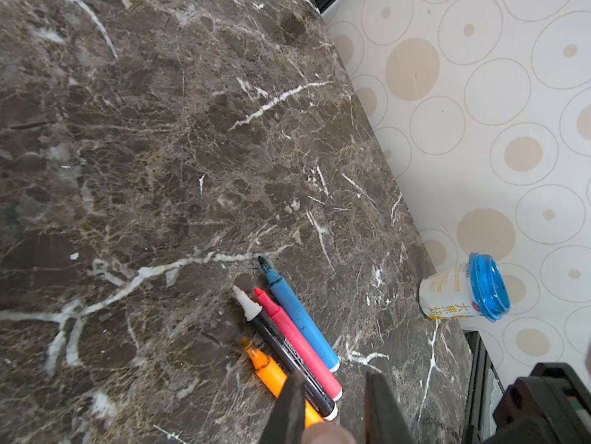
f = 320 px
Estimate the camera's range to the surface at (443,391). Answer in meters. Return JSON.
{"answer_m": 0.452}

Is the blue lid at (489,289) in excess of 0.29 m from the lens? Return JSON.
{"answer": true}

Estimate how far from the lens the surface at (294,411) is. Answer in meters. Return JSON.
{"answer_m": 0.080}

Estimate the distance from the camera to the surface at (498,68). Answer in meters. Return JSON.
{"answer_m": 0.499}

